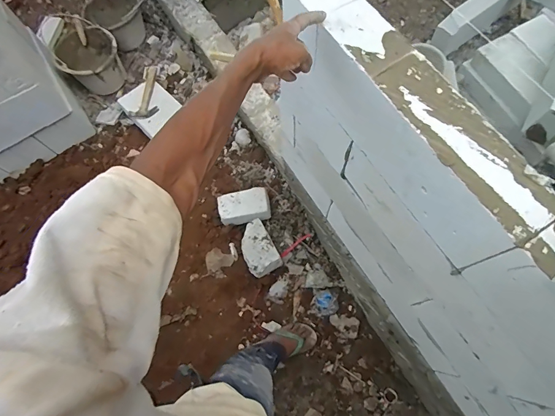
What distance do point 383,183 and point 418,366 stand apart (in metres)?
0.78

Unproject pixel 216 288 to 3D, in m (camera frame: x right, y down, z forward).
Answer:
(-0.249, 0.328, 1.483)

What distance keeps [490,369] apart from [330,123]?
0.64 metres

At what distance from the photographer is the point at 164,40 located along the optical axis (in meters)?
1.98

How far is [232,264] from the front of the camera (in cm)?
150.0

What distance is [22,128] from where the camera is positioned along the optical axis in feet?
5.09

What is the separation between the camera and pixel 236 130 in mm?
1701

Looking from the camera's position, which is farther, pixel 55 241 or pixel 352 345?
pixel 352 345

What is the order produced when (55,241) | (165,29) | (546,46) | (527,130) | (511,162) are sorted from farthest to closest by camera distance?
(165,29)
(546,46)
(527,130)
(511,162)
(55,241)

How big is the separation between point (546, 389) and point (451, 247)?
296 mm

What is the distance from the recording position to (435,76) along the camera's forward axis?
56.8 centimetres

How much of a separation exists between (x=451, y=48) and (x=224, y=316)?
176.9 cm

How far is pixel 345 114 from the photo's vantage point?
2.453 feet

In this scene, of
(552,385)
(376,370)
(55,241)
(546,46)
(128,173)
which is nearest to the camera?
(55,241)

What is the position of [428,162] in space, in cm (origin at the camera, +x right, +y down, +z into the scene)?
(23.5, -7.2, 55.5)

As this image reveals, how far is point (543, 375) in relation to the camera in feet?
2.06

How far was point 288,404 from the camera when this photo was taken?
138.6 centimetres

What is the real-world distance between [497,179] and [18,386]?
0.56m

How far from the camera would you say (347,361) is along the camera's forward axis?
1.40 meters

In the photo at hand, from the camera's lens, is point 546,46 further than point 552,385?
Yes

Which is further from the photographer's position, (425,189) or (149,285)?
(425,189)

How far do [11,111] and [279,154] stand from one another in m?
1.10

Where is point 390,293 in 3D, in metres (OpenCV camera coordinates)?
(0.368, 0.279, 1.178)
